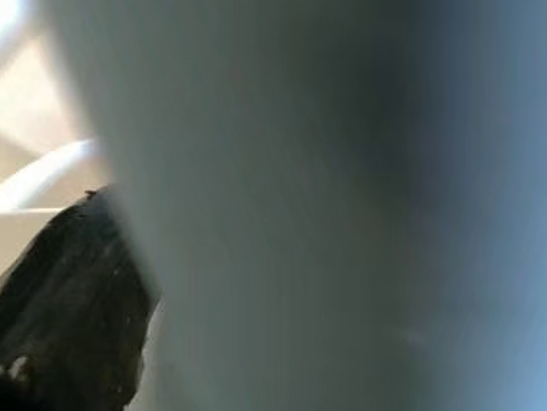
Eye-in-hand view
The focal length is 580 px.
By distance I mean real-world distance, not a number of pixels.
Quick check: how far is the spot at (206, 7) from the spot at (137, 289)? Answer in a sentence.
The direct distance between the spot at (206, 7) and the spot at (137, 289) works out to 3.5 centimeters.

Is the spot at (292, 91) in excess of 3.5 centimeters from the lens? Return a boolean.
true

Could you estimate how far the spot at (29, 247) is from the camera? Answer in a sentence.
The spot at (29, 247) lies at roughly 7.1 centimeters from the camera.

